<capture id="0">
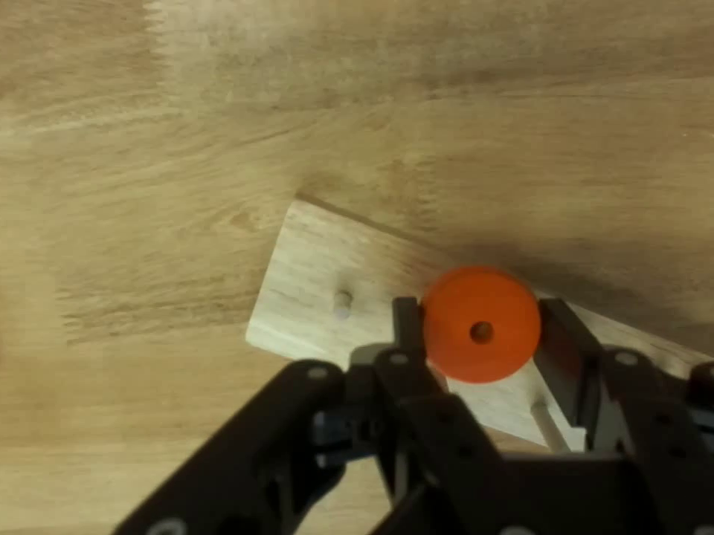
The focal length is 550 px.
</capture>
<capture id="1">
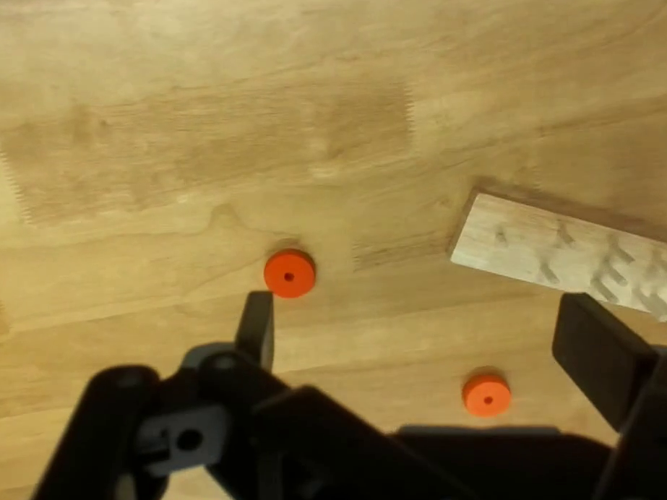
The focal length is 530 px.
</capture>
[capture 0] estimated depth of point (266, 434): 9.9 centimetres
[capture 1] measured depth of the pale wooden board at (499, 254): 37.9 centimetres
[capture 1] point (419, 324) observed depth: 41.2 centimetres
